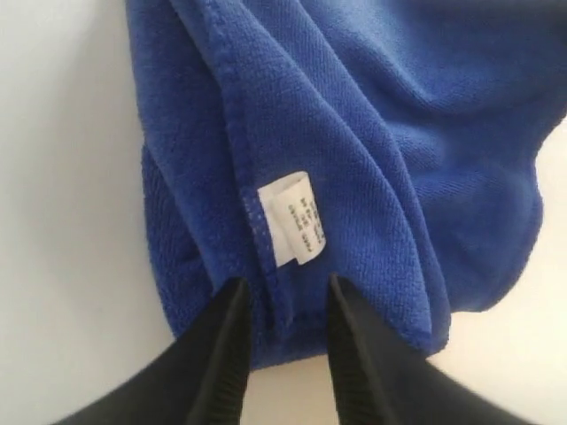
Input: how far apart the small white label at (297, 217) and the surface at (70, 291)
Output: around 7.5 centimeters
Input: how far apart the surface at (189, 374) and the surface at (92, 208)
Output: around 9.0 centimeters
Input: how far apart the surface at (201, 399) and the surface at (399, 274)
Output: around 7.9 centimeters
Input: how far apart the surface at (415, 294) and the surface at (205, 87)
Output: around 8.7 centimeters
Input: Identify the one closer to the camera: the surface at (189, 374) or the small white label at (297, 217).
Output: the surface at (189, 374)
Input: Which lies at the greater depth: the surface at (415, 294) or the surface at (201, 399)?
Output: the surface at (415, 294)
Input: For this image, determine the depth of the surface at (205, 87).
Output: around 13.1 centimeters
